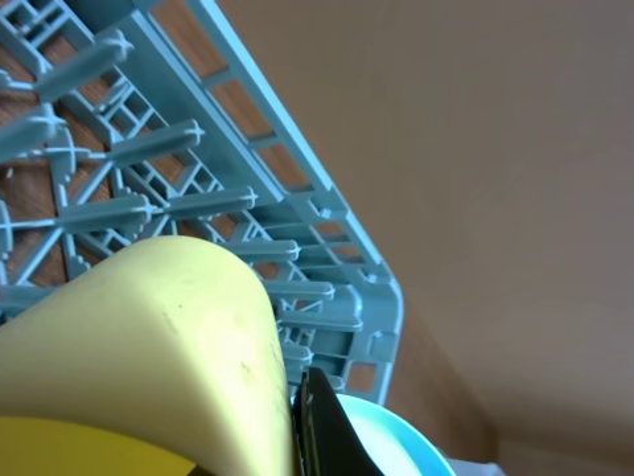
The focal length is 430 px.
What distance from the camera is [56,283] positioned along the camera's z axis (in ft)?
0.77

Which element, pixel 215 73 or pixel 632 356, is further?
pixel 632 356

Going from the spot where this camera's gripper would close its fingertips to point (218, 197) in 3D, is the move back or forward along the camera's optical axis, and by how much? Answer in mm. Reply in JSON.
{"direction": "forward", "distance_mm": 169}

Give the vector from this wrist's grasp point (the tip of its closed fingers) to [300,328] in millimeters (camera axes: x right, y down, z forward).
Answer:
(-10, 53, 318)

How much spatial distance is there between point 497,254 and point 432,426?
38.1 cm

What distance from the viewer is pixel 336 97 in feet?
1.31

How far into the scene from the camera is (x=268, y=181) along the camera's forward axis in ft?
1.06

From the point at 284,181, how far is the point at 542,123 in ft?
0.72

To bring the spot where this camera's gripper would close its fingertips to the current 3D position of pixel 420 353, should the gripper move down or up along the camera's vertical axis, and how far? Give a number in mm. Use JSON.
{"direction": "down", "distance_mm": 157}

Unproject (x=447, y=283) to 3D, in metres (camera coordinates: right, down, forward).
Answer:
(0.179, 0.063, 0.606)

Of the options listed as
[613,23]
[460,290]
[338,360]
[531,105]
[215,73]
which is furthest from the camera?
[460,290]

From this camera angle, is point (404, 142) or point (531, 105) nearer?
point (531, 105)

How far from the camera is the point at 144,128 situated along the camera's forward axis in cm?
28.6

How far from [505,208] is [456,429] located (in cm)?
57.6

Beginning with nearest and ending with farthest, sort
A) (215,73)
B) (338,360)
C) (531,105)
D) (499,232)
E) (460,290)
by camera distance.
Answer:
(215,73) < (531,105) < (338,360) < (499,232) < (460,290)

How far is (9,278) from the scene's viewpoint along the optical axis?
21.3 cm

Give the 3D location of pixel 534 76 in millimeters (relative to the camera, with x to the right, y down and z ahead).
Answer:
(163, -122, 331)

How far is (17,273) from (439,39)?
0.32 meters

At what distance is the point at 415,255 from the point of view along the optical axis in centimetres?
57.3

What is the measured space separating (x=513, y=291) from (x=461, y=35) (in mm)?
368

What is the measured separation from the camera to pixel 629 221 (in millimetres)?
420

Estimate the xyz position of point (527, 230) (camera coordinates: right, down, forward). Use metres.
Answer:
(0.225, -0.008, 0.472)

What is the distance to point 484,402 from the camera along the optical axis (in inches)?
37.93

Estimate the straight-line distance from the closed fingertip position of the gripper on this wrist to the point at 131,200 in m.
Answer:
0.14

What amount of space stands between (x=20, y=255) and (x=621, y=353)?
724 millimetres

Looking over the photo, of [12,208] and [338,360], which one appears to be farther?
[338,360]

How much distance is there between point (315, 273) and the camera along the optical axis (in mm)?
420
